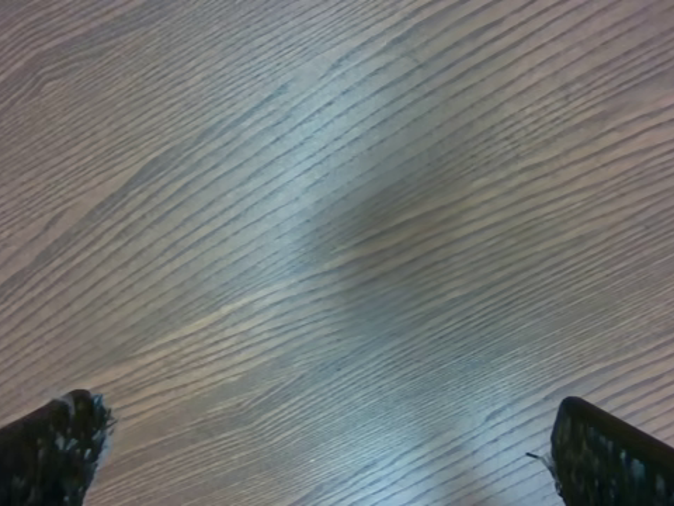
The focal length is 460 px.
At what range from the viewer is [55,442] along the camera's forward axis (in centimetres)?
7.8

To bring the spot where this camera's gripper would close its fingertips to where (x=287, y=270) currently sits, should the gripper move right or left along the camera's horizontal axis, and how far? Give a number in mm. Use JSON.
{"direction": "left", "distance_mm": 36}

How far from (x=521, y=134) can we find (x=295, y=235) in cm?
17.2

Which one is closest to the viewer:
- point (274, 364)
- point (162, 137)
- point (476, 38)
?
point (476, 38)

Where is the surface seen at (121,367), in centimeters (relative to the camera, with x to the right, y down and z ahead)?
(-16.9, 9.0, 35.5)

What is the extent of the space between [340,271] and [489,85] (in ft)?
0.538

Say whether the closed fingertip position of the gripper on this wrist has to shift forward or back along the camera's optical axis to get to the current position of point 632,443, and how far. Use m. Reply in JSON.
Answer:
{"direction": "back", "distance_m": 0.021}

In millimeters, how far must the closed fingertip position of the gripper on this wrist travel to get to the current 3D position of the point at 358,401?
268

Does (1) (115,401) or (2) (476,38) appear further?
(1) (115,401)

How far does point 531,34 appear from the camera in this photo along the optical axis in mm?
299

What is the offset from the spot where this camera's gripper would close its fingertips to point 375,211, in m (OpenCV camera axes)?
(0.028, -0.064, 0.229)

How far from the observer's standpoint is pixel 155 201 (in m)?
0.331

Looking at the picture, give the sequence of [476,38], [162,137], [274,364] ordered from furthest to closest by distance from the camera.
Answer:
1. [274,364]
2. [162,137]
3. [476,38]

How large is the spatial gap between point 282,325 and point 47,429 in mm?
269

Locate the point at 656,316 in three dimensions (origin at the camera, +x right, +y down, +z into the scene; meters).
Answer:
(0.231, 0.046, 0.327)

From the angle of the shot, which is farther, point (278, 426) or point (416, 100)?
point (278, 426)

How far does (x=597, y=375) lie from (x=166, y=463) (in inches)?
13.50

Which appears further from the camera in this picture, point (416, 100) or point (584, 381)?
point (584, 381)

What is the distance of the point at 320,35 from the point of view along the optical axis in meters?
0.306

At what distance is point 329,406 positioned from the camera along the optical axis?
35.2cm

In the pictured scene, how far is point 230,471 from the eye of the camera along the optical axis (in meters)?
0.367

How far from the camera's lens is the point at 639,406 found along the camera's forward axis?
340mm

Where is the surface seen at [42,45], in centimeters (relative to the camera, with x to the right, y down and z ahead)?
(-20.8, -14.6, 31.7)

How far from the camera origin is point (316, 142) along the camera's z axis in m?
0.318

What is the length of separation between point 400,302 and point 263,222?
116 mm

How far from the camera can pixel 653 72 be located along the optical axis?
0.300 meters
